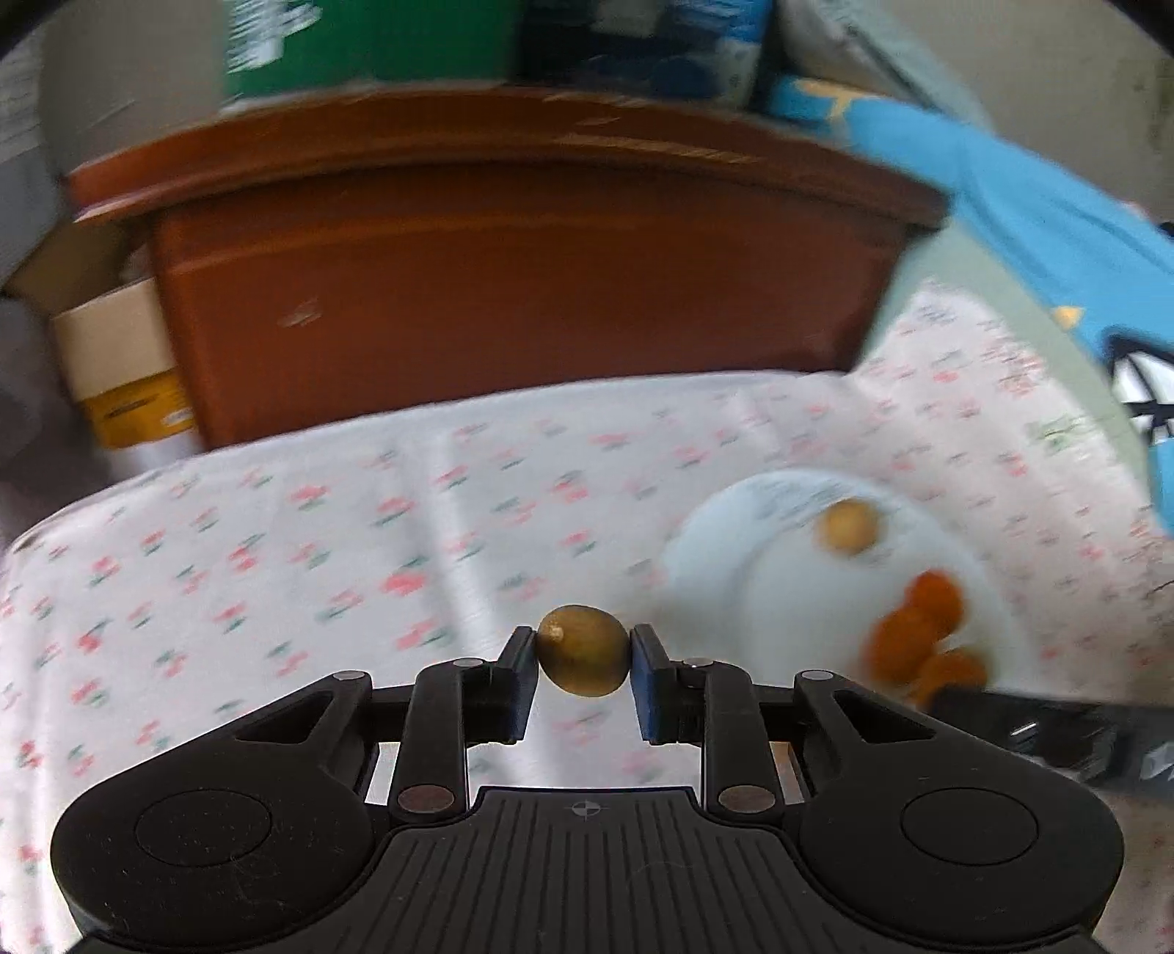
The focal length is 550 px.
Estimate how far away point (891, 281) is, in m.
0.34
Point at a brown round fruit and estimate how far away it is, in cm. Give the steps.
Pixel: (585, 647)
Opposite edges: (583, 606), (583, 696)
Span in pixels = 696 − 606 = 90 px
Physical span ≈ 2.5 cm
Distance from the camera = focal length × physical span ÷ span in pixels = 550 × 2.5 ÷ 90 = 15.3 cm
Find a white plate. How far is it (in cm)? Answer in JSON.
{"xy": [760, 597], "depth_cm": 22.6}
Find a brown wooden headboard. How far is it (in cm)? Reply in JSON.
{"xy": [368, 253], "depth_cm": 20.7}
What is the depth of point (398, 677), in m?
0.18
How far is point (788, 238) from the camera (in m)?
0.28
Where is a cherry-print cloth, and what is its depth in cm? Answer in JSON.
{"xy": [389, 544], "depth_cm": 22.4}
